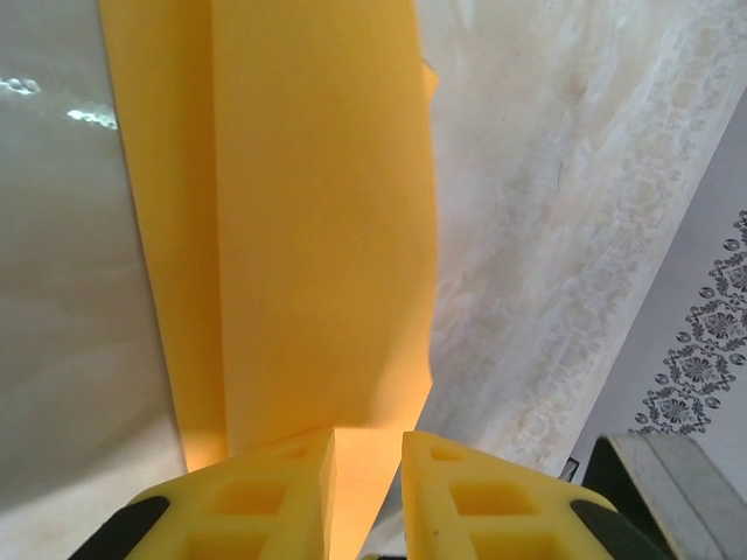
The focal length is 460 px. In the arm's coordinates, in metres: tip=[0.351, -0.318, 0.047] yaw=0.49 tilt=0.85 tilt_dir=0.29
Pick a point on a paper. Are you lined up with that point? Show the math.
Paper: pixel (315, 233)
Where the gripper would land if it went straight down: (315, 408)
Gap right in the picture: about 0.008 m
Gap up in the picture: about 0.039 m
Picture right, in the arm's axes = (cos(yaw), sin(yaw)) = (cos(0.49), sin(0.49)) = (0.882, 0.471)
Picture up, in the arm's axes = (-sin(yaw), cos(yaw)) = (-0.471, 0.882)
Move = gap right * picture right + gap up * picture up = 0.008 * (0.882, 0.471) + 0.039 * (-0.471, 0.882) = (-0.011, 0.038) m
New position = tip + move = (0.351, -0.318) + (-0.011, 0.038) = (0.340, -0.280) m
Length of the move = sqrt((-0.011)^2 + 0.038^2) = 0.040 m
Lined up (within 0.02 m)? 0.040 >= 0.02, so no
